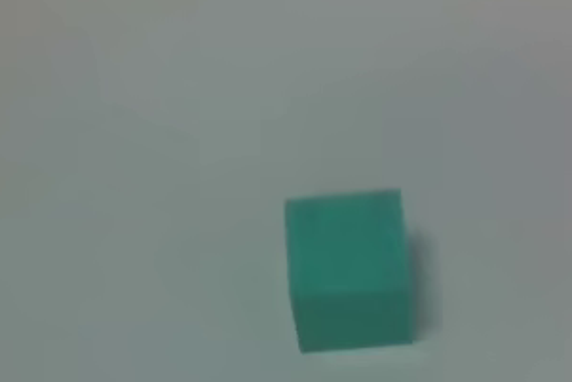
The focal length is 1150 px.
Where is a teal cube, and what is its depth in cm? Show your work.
Pixel: (348, 253)
Edge pixels: (343, 194), (357, 347)
Apparent size = √((357 - 343)² + (347 - 194)²) = 154 px
True size ≈ 5.3 cm
Distance = focal length × true size / apparent size = 1150 × 5.3 / 154 = 39.6 cm
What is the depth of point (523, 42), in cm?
47.6
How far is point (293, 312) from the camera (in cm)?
38.8
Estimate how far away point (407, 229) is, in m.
0.434
